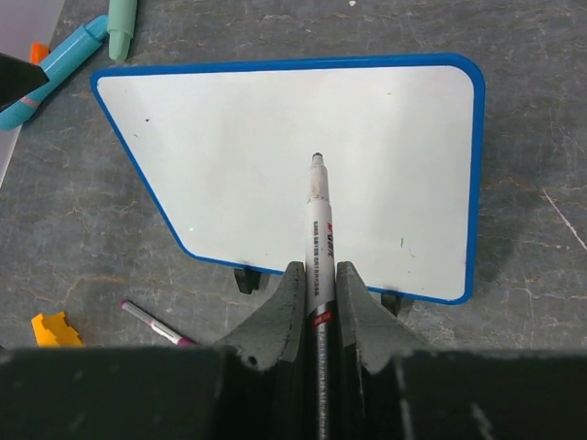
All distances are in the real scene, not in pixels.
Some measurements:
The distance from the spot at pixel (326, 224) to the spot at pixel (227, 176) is 21.7 cm.
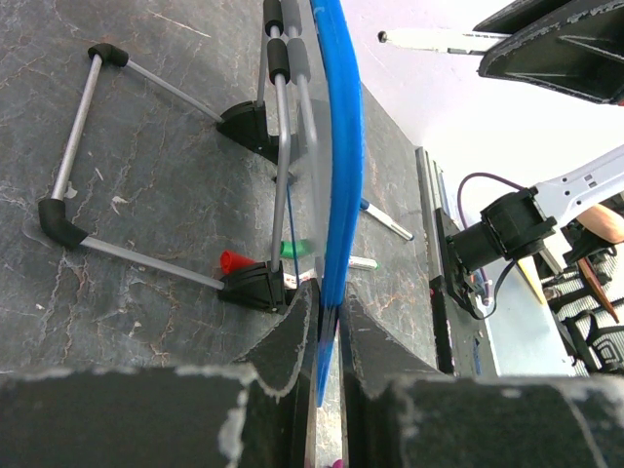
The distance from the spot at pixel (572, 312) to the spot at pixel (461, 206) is 218.6 cm.
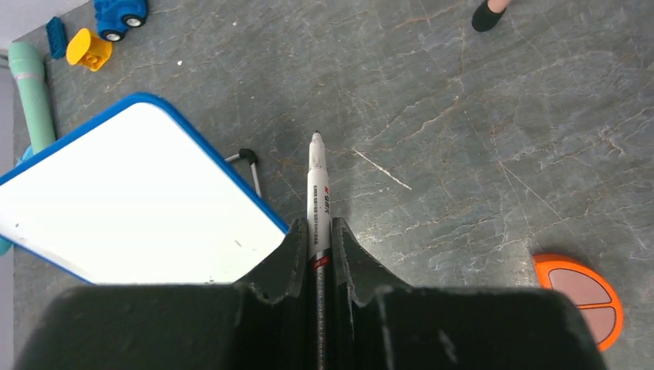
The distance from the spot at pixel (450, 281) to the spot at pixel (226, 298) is 28.2 cm.
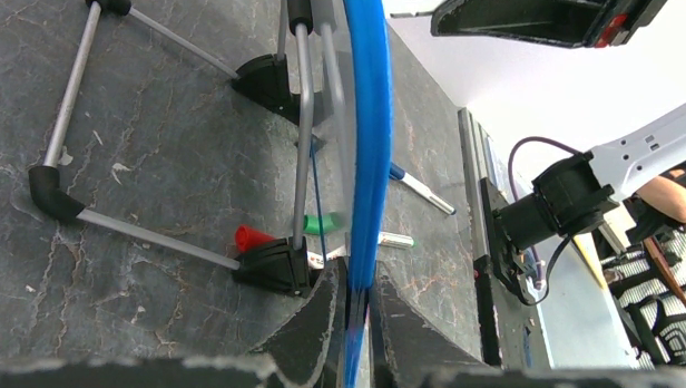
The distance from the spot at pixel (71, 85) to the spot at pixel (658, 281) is 287.7 cm.
